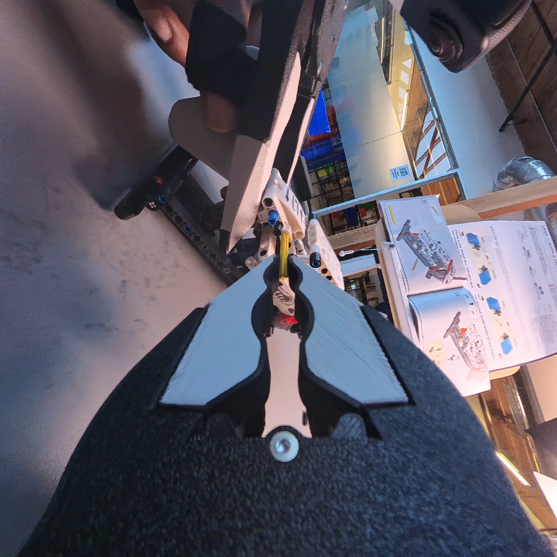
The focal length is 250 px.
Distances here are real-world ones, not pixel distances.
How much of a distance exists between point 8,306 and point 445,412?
12.8cm

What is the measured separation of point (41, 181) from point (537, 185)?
3.25 meters

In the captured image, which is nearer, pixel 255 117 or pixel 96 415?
pixel 96 415

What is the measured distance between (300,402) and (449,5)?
13.29 inches

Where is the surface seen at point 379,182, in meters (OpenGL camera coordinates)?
(1.655, 1.561, -4.103)

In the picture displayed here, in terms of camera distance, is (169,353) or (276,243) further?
(276,243)

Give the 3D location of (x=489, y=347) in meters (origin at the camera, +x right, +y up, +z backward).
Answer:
(0.389, -0.127, -0.452)

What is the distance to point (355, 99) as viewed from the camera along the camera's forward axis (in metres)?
4.54

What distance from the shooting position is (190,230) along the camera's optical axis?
16.4 cm

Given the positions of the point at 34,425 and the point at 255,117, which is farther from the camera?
the point at 255,117

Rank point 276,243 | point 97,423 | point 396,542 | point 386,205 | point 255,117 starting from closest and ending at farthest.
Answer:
1. point 396,542
2. point 97,423
3. point 255,117
4. point 276,243
5. point 386,205

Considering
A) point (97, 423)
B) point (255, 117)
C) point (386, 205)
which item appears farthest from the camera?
point (386, 205)

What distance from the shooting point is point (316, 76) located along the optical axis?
0.499ft

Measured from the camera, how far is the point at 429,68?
158.09 inches

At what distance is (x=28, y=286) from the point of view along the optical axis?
0.288 ft

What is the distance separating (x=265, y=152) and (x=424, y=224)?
473mm

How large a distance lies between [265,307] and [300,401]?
25.1cm

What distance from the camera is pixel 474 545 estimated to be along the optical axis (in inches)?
1.50

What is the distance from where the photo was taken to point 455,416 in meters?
0.06

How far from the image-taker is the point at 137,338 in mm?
121

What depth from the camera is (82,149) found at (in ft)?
0.39

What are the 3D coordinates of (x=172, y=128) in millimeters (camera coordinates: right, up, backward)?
(-56, 80, -140)

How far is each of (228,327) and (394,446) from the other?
0.06 metres
